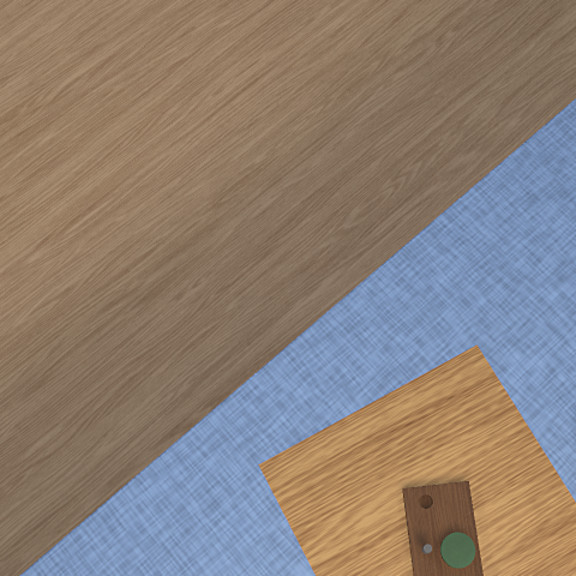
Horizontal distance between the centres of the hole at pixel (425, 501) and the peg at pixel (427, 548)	2 inches
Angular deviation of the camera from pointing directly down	20°
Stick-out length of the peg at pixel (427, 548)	1 inch
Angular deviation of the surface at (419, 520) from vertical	90°
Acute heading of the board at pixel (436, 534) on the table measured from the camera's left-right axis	85°
